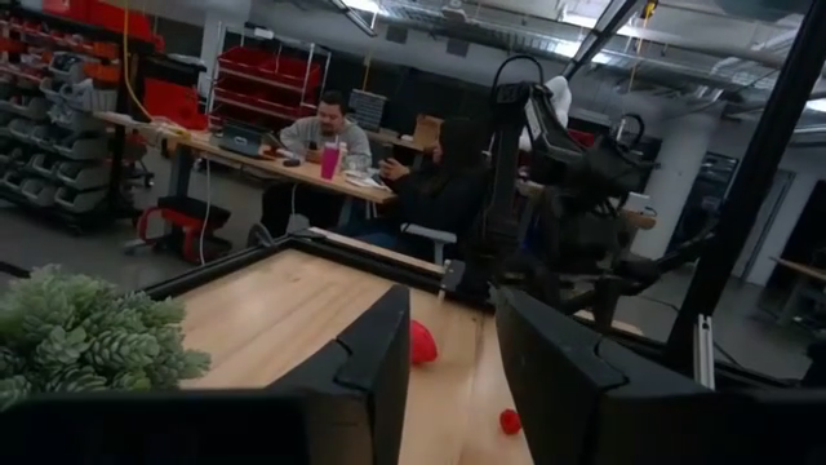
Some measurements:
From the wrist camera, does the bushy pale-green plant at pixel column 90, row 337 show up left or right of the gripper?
Left!
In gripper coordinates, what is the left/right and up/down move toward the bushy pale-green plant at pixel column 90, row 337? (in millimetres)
190 millimetres left, 75 millimetres down.
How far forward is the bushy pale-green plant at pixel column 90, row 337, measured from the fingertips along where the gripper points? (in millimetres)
Approx. 99 millimetres.
